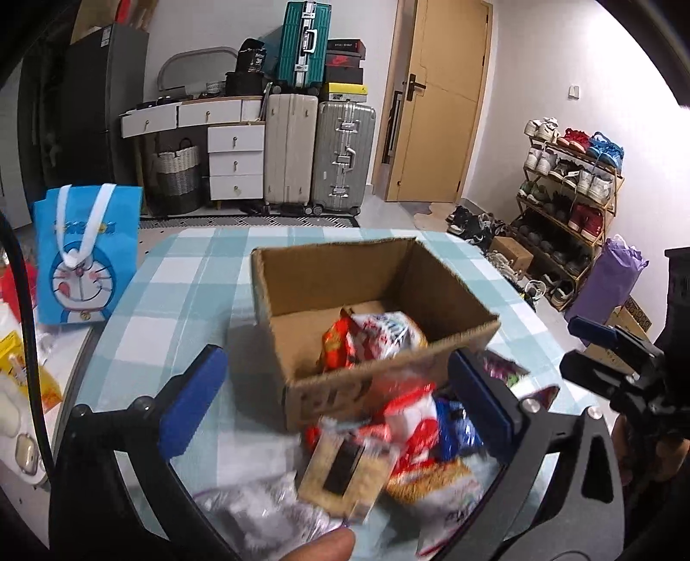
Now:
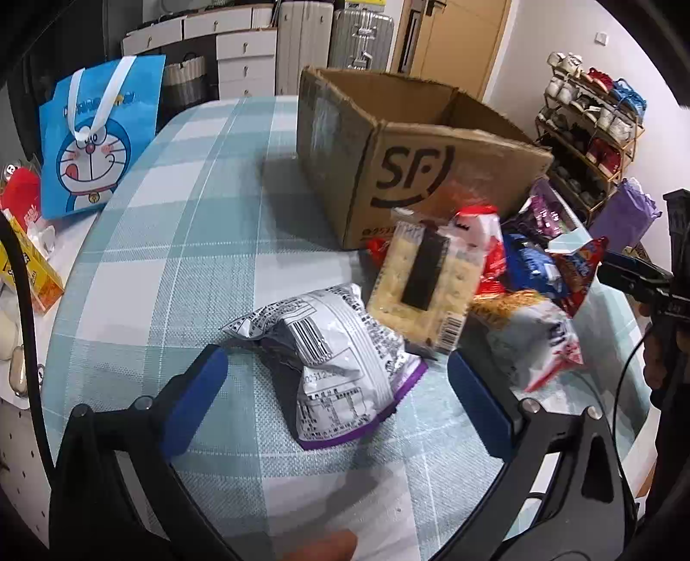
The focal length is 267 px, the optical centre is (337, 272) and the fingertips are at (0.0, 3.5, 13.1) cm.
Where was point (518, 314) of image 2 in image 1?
[422, 501]
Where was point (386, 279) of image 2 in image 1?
[312, 473]
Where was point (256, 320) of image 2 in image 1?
[214, 502]
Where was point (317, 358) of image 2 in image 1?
[252, 532]
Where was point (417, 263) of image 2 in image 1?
[335, 466]
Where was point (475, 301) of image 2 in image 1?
[388, 486]
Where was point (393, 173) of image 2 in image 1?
[313, 402]
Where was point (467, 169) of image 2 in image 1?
[394, 373]
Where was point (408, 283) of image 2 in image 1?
[328, 478]
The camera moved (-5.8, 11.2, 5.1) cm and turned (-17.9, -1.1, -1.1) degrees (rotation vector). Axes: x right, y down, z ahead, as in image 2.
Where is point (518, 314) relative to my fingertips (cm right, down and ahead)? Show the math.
In image 1: (422, 501)
Lens distortion: too large to triangulate
Estimated depth: about 16.2 cm
Right of the camera: about 13.3 cm
Down from the camera: about 3.1 cm
From the fingertips = (right, down, depth) - fingertips = (13.3, 3.1, 16.2) - (0.0, 3.5, 13.1) = (13.3, -0.4, 3.1) cm
Between the fingers? no
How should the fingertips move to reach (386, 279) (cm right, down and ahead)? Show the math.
In image 1: (312, 473)
Lens distortion: too large to triangulate
Estimated depth: about 19.1 cm
Right of the camera = (x - centre x) * depth / focal length = (386 - 337) * 19.1 / 267 = 3.5 cm
Down from the camera = (y - centre y) * depth / focal length = (279 - 272) * 19.1 / 267 = 0.5 cm
From the fingertips = (right, down, depth) - fingertips = (3.5, 0.5, 19.1) - (0.0, 3.5, 13.1) = (3.5, -3.0, 6.0) cm
Between the fingers? no
